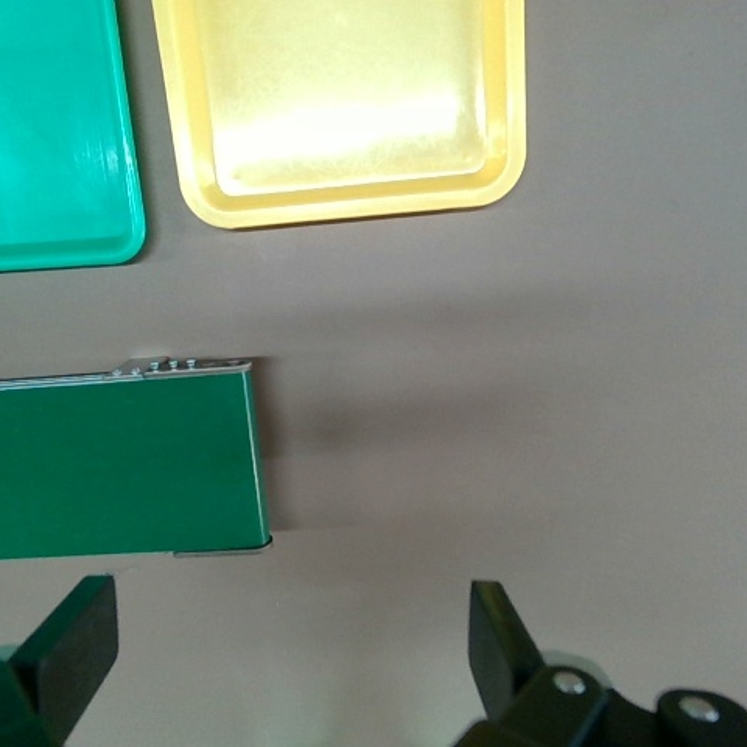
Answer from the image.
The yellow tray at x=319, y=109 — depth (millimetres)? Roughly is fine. 471 mm
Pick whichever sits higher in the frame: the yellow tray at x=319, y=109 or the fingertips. the yellow tray at x=319, y=109
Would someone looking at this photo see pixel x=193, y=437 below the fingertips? no
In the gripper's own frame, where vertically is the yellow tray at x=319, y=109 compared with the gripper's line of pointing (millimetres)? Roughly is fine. up by 232 mm
